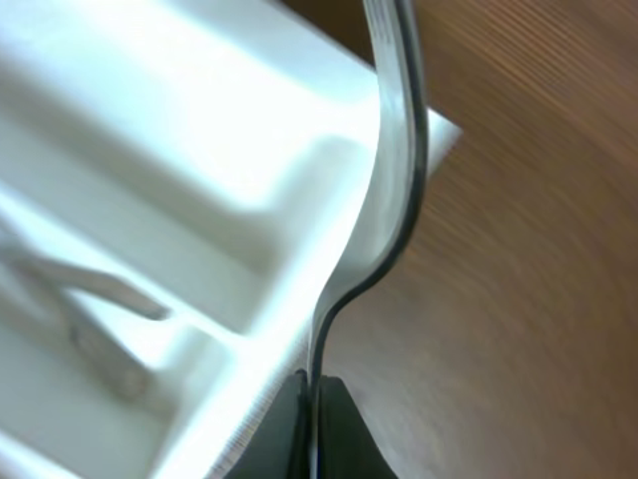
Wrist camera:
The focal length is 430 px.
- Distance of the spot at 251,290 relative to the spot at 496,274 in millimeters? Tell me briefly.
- 124 mm
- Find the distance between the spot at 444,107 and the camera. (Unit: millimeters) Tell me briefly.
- Depth: 205 mm.
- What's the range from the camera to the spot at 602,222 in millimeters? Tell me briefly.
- Roughly 212 mm from the viewpoint.
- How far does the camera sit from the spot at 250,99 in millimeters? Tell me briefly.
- 203 mm, roughly.
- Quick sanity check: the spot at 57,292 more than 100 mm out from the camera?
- yes
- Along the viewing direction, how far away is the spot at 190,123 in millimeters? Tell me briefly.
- I'd say 209 mm.
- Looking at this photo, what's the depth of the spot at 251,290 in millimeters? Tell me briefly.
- Close to 218 mm.
